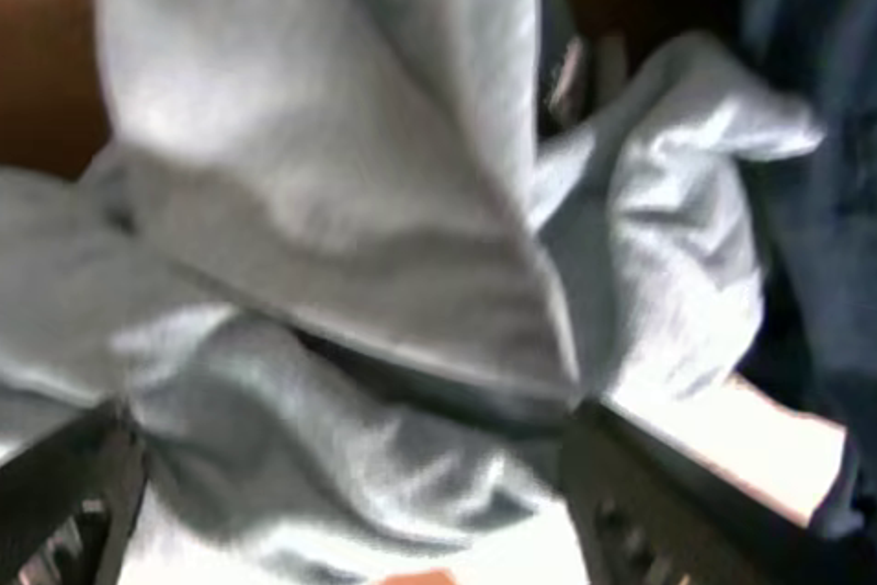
In the wrist cam, what up/down offset separates the end effector's pointing axis from the navy garment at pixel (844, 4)? Report lengths in centimeters. Reply in plain English. -> To bring the jaws onto the navy garment vertically in the wrist view, the gripper should travel 7.1 centimetres up.
How far apart sideways are the gripper tips and the navy garment, and in what direction? Report lengths in centimeters. Reply in plain English. -> The lateral move that lines the hand up with the navy garment is 6.7 centimetres to the right.
Given the gripper's current pointing direction, how far ahead of the fingertips is the navy garment? Report lengths in centimeters. Reply in plain English. -> The approach-axis offset between the TCP and the navy garment is 1.7 centimetres.
